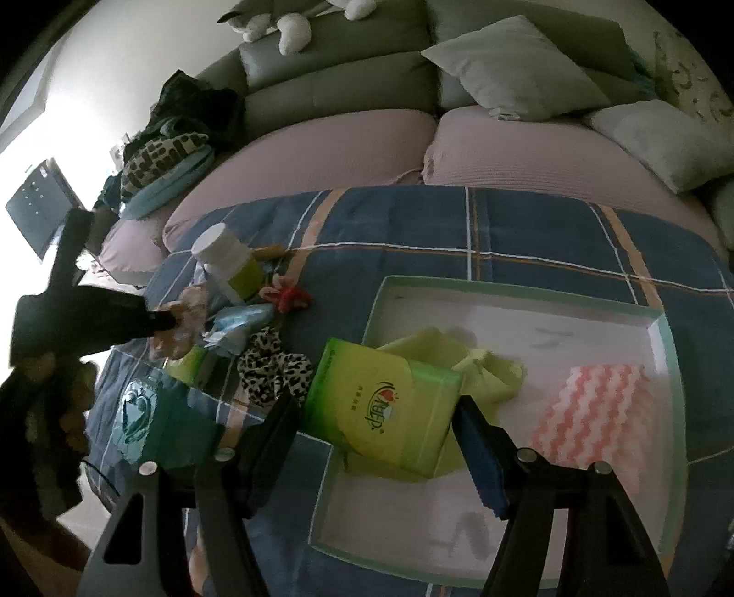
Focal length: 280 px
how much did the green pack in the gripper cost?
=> i can't tell the price from a photo.
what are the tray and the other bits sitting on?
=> they're on a table covered with a dark blue plaid cloth.
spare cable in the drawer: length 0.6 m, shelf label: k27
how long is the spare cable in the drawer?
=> 0.6 m
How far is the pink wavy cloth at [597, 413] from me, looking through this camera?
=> 14 cm
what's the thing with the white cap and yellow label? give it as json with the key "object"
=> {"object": "bottle"}
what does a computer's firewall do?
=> it filters network traffic and blocks connections that aren't allowed.
